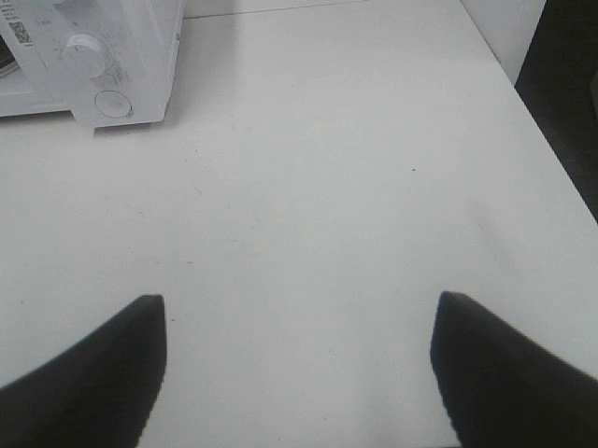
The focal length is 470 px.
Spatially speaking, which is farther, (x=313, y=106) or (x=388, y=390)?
(x=313, y=106)

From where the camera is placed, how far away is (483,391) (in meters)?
0.094

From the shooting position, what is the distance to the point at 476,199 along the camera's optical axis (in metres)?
0.445

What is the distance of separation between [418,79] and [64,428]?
558 millimetres

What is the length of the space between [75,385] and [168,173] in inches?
16.92

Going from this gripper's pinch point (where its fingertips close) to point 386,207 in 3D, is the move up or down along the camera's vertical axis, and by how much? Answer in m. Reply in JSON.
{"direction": "up", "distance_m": 0.030}

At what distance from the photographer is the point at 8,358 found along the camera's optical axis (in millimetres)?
374

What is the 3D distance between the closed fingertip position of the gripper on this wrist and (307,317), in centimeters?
26.3

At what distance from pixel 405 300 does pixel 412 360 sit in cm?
5.0

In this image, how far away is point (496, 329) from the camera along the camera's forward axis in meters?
0.097

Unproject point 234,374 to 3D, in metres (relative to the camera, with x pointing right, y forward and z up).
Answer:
(-0.048, 0.353, -0.127)

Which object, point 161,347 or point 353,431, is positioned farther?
point 353,431

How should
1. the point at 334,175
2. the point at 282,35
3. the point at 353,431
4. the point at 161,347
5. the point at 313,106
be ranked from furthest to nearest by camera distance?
the point at 282,35 → the point at 313,106 → the point at 334,175 → the point at 353,431 → the point at 161,347

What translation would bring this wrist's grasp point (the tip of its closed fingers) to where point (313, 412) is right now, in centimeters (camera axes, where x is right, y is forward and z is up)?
(1.0, 21.2, -11.5)

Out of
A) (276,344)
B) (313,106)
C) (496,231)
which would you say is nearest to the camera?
(276,344)

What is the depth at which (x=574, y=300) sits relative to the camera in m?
0.375

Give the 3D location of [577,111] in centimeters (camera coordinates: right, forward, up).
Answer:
(98.8, 167.1, 33.5)

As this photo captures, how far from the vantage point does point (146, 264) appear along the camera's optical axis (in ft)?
1.378

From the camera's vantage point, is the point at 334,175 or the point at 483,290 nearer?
the point at 483,290

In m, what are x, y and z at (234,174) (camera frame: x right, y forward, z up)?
(-0.066, 0.482, 0.033)

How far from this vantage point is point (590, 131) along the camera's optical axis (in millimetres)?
1606

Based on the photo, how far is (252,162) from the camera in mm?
491

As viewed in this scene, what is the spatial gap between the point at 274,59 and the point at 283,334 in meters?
0.378

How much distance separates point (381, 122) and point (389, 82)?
7.3 centimetres

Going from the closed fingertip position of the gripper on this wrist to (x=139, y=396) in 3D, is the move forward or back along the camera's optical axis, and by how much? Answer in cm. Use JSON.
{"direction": "back", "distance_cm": 1.9}

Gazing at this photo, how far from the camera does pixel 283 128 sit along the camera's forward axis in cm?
52.2

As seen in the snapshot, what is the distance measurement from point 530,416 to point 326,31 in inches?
24.67
